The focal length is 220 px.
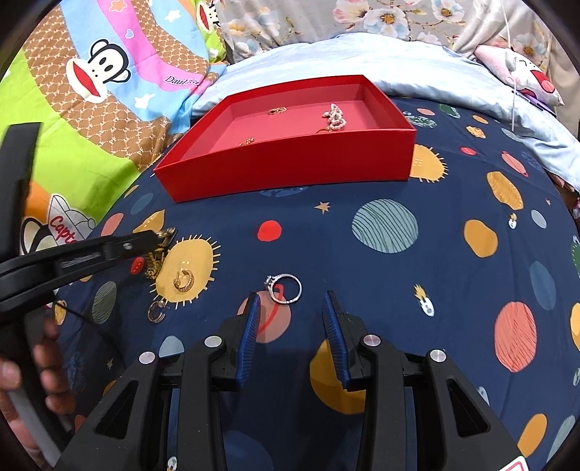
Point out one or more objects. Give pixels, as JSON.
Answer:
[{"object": "pale blue pillow", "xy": [363, 54]}, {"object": "gold hoop earring", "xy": [183, 280]}, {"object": "silver ring", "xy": [285, 287]}]

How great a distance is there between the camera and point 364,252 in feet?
0.471

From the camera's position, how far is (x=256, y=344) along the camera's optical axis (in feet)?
0.400

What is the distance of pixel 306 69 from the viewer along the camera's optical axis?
1.329ft

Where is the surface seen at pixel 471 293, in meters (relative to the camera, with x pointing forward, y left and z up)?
(0.106, -0.114, -0.032)

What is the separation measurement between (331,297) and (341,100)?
0.342 meters

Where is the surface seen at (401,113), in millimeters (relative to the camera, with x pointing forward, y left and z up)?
(155, -96, 114)

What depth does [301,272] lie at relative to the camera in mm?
145

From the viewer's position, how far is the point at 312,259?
0.490 feet

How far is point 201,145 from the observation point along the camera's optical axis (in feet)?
0.869

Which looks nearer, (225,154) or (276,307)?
(276,307)

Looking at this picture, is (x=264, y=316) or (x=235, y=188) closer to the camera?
(x=264, y=316)

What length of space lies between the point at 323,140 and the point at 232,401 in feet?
0.599

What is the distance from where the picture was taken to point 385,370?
0.199 feet

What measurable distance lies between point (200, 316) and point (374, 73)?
48.1cm

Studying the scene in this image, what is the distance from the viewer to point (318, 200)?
17.9 centimetres

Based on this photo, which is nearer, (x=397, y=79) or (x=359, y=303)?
(x=359, y=303)

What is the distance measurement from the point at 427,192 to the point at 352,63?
1.571 ft
